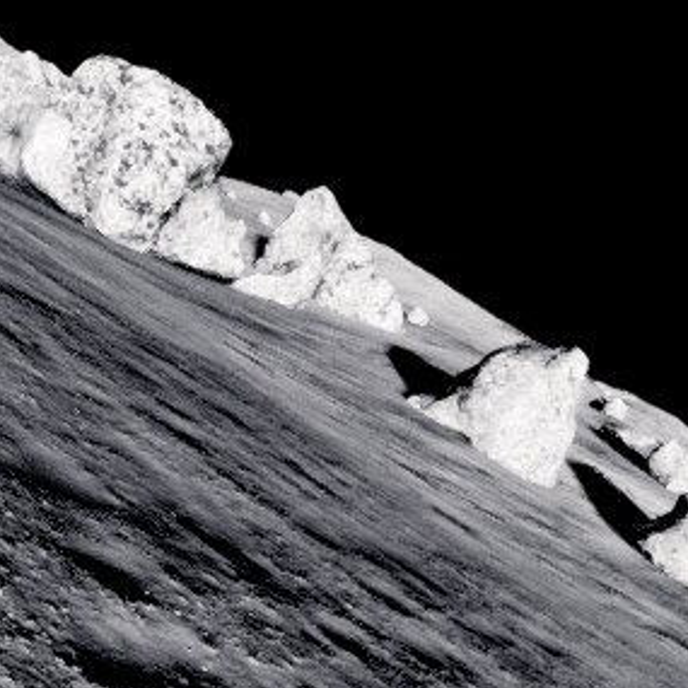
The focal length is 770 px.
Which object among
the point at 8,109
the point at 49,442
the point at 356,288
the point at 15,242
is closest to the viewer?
the point at 49,442

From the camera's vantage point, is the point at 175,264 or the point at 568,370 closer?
the point at 568,370

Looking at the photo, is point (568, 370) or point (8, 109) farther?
point (8, 109)

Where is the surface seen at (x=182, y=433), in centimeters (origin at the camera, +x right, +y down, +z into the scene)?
(-207, 116, 960)

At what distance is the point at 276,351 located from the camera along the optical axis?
25215 mm

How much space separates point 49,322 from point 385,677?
7.40 meters

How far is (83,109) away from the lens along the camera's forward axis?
33632 mm

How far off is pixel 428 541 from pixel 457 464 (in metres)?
10.7

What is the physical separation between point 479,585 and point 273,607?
643 centimetres

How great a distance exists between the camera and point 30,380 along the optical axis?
784 cm

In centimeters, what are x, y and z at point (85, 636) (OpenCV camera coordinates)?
(-141, 159, 396)

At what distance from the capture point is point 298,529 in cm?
867

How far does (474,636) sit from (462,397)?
1934 centimetres

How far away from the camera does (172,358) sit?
47.3ft

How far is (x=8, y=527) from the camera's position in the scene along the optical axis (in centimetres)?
458

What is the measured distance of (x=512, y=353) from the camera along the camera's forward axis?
93.2 feet

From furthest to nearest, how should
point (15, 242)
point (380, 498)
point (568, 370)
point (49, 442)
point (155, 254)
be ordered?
point (155, 254)
point (568, 370)
point (15, 242)
point (380, 498)
point (49, 442)

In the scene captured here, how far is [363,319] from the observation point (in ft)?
164

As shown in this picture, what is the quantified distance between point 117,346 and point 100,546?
7602 mm

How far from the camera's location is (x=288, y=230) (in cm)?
5628

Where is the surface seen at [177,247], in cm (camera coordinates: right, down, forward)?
(-801, -448, 3662)

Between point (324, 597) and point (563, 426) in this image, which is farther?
point (563, 426)

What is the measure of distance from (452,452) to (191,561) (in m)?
19.1
